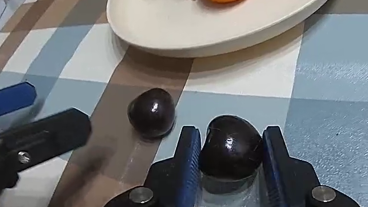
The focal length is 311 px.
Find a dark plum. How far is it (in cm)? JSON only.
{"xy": [152, 111], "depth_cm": 15.6}
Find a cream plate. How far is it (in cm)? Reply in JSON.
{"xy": [164, 18], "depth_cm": 23.3}
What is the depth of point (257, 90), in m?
0.168
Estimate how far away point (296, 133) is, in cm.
14.4
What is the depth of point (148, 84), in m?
0.197
